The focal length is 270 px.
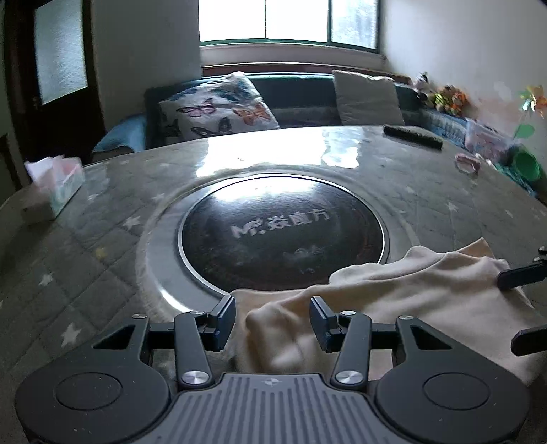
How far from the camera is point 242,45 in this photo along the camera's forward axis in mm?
2104

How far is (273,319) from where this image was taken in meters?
0.166

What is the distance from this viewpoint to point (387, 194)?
35.3 centimetres

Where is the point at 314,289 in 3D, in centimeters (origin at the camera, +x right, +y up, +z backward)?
(2.9, -4.8, -18.4)

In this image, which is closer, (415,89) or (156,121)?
(156,121)

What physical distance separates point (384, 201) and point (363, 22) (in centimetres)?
319.3

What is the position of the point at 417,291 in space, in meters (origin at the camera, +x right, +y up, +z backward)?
(0.117, -0.055, -0.186)

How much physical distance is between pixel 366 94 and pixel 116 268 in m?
2.115

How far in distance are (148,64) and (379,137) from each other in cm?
172.4

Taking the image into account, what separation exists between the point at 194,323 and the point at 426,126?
101.58 inches

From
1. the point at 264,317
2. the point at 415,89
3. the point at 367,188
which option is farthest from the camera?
the point at 415,89

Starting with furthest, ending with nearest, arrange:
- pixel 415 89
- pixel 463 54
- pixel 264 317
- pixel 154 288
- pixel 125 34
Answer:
pixel 415 89 → pixel 463 54 → pixel 125 34 → pixel 154 288 → pixel 264 317

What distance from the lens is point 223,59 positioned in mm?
2131

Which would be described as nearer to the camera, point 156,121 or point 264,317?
point 264,317

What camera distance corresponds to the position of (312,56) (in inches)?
91.90

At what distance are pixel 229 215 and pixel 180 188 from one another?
106 mm

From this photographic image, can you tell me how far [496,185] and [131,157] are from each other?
77.8cm

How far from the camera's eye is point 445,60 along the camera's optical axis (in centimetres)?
172.0

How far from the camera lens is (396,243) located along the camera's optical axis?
266 millimetres

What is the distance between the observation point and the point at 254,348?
15.5cm

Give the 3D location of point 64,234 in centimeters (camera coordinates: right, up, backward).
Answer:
(-28.9, -1.2, -28.0)

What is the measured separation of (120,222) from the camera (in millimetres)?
301

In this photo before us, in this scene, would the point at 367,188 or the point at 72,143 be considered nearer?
the point at 367,188
